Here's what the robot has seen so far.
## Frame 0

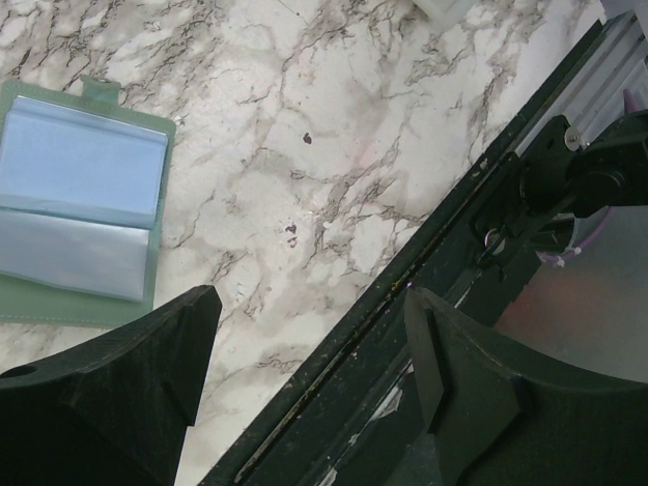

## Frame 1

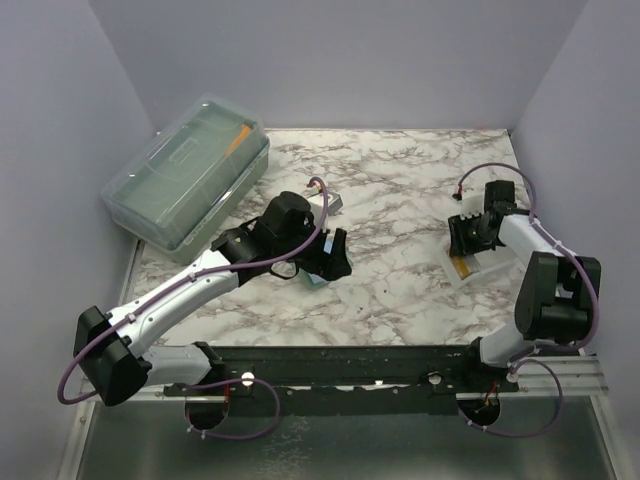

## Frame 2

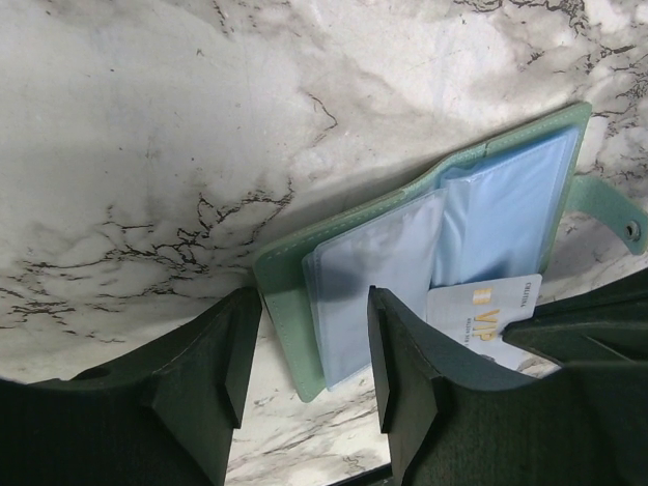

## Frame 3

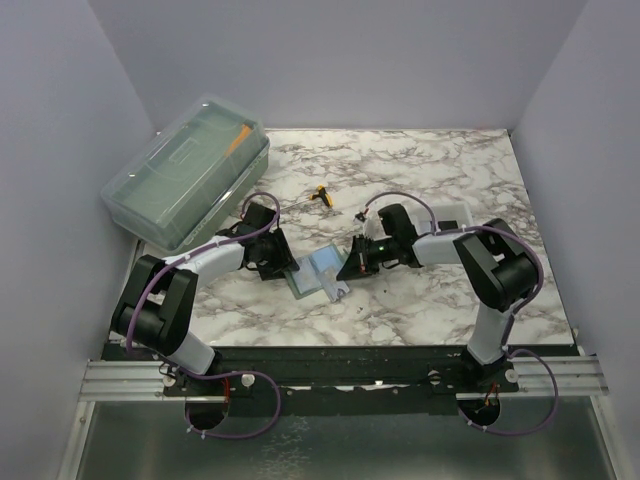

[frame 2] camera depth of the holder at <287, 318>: 15.7cm
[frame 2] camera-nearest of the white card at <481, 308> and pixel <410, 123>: pixel <410, 123>
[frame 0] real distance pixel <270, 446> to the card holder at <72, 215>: 24.5cm
